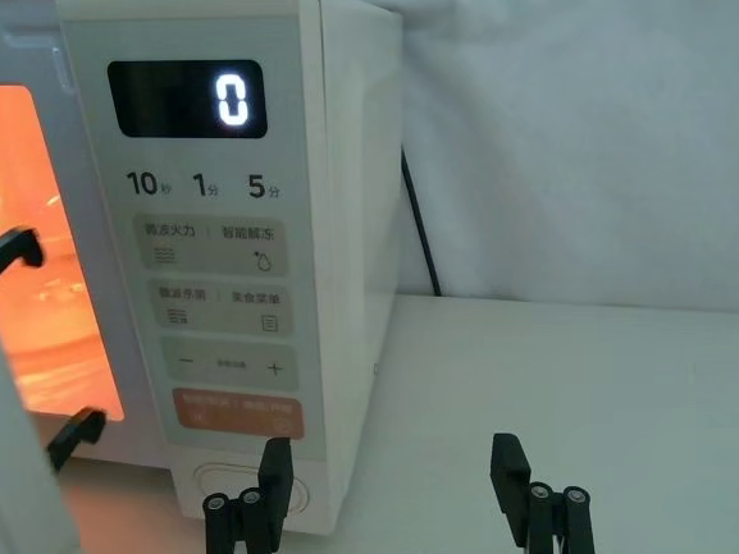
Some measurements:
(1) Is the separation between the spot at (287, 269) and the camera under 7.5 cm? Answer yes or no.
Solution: No
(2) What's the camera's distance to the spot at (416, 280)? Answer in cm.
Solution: 49.7
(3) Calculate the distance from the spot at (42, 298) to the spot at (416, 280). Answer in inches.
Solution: 12.6
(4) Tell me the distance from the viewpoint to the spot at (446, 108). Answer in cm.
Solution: 41.9
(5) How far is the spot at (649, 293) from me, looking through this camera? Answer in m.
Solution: 0.457
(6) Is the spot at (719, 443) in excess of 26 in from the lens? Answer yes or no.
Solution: No
